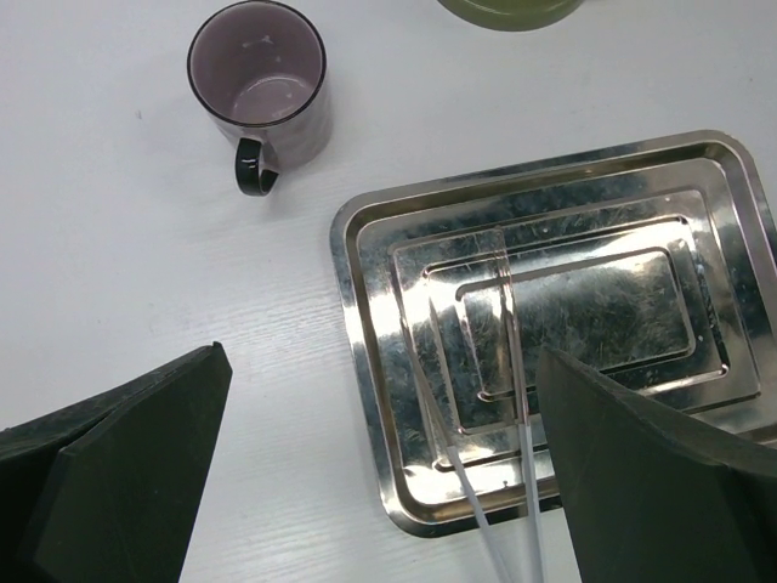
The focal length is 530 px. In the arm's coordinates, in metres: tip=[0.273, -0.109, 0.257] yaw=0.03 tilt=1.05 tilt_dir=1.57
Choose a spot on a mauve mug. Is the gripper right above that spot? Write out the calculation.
Mauve mug: pixel (255, 61)
Where the gripper would land: (383, 371)
Gap right in the image ≈ -0.094 m
Gap up in the image ≈ 0.223 m
Image right, in the arm's axes = (cos(yaw), sin(yaw)) = (cos(0.03), sin(0.03)) = (1.000, 0.030)
Image up, in the arm's axes = (-sin(yaw), cos(yaw)) = (-0.030, 1.000)
Move = gap right × image right + gap up × image up = -0.094 × (1.000, 0.030) + 0.223 × (-0.030, 1.000) = (-0.101, 0.220) m
New position = tip + move = (0.273, -0.109) + (-0.101, 0.220) = (0.172, 0.111) m
Distance to move = √((-0.101)² + 0.220²) = 0.242 m
Lined up (within 0.02 m)? 0.242 ≥ 0.02, so no
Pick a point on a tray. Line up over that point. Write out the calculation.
Tray: pixel (630, 227)
Where the gripper would land: (383, 371)
Gap right in the image ≈ 0.198 m
Gap up in the image ≈ 0.114 m
Image right, in the arm's axes = (cos(yaw), sin(yaw)) = (cos(0.03), sin(0.03)) = (1.000, 0.030)
Image up, in the arm's axes = (-sin(yaw), cos(yaw)) = (-0.030, 1.000)
Move = gap right × image right + gap up × image up = 0.198 × (1.000, 0.030) + 0.114 × (-0.030, 1.000) = (0.195, 0.120) m
New position = tip + move = (0.273, -0.109) + (0.195, 0.120) = (0.468, 0.011) m
Distance to move = √(0.195² + 0.120²) = 0.229 m
Lined up to begin with (within 0.02 m)? 0.229 ≥ 0.02, so no
